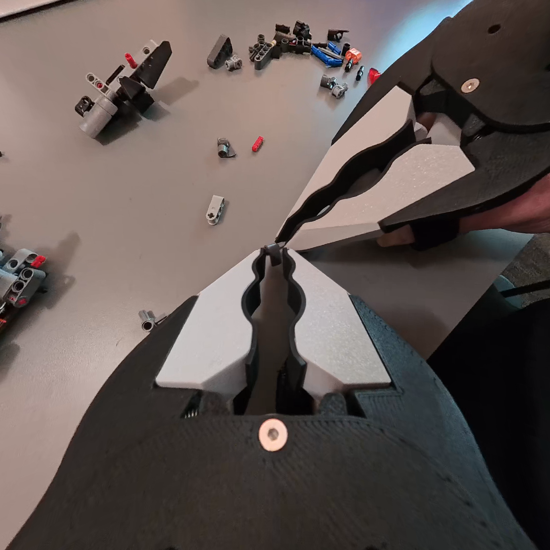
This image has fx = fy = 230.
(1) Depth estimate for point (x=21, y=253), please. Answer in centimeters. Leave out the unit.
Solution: 15
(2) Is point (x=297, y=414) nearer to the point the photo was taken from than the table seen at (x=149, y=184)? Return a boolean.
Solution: true
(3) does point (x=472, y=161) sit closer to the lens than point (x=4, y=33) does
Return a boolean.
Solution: true
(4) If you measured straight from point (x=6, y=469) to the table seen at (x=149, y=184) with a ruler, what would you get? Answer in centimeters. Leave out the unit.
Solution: 19
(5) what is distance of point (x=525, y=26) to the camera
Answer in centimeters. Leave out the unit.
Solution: 9
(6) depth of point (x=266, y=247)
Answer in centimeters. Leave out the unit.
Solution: 15
